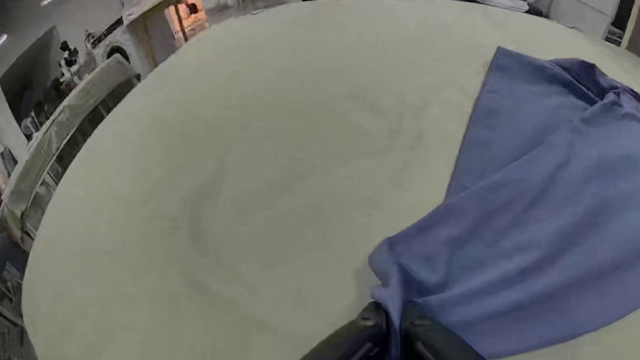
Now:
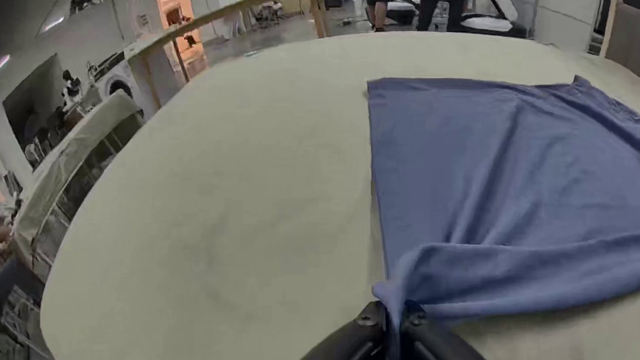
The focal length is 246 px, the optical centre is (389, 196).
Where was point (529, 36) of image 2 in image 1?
[544, 20]
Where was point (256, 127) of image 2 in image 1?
[257, 80]
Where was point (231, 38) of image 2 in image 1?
[235, 5]
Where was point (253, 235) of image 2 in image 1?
[247, 208]
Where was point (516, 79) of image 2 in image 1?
[549, 55]
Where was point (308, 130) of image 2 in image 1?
[320, 82]
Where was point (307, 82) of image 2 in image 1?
[318, 37]
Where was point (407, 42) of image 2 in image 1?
[427, 6]
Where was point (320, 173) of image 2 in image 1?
[337, 131]
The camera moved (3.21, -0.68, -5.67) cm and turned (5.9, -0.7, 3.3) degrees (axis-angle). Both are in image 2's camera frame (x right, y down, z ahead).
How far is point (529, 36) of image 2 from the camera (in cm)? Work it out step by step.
Match in image 1: (544, 20)
Lens distortion: too large to triangulate
Estimated depth ≈ 255.6 cm
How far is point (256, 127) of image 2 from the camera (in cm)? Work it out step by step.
Match in image 1: (257, 80)
Lens distortion: too large to triangulate
Estimated depth ≈ 36.4 cm
